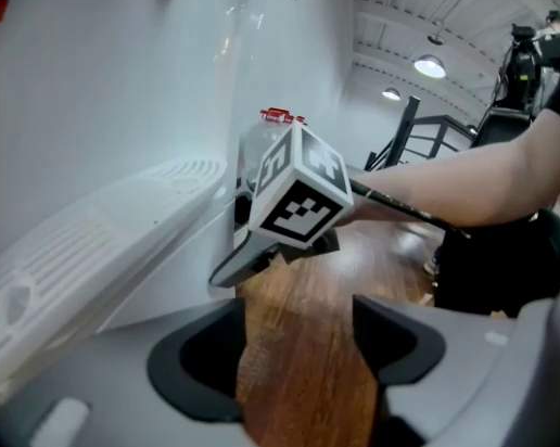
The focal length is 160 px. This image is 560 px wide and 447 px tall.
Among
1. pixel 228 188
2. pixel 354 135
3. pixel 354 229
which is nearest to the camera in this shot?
pixel 228 188

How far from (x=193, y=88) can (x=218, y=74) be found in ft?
0.082

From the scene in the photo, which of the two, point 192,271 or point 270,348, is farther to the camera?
point 270,348

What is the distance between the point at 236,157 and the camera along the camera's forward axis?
173 millimetres

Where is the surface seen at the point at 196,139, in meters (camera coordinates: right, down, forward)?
(-0.076, -0.075, 0.129)

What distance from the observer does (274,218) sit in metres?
0.124

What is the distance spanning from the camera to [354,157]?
3.826 metres

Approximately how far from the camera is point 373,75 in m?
2.873

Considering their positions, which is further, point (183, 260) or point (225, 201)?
point (225, 201)

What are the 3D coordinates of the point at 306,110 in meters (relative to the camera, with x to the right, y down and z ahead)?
(0.278, -1.233, 1.531)

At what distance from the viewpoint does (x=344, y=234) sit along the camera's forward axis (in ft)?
2.682

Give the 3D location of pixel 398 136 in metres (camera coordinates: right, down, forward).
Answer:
(1.447, -1.068, 1.558)

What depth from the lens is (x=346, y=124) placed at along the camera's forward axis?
11.743ft

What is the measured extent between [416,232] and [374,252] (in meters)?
0.574

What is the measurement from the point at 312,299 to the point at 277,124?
0.788 meters

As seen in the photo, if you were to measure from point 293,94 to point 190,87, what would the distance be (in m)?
1.395

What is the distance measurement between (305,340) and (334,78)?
3278mm

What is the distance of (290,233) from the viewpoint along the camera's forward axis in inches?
5.44

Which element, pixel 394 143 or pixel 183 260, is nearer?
pixel 183 260

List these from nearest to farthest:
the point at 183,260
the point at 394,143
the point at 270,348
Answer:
the point at 183,260
the point at 270,348
the point at 394,143

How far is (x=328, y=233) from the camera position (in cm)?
21.9

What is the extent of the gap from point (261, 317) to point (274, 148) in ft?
1.471

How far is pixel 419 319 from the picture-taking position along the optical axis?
0.061 metres
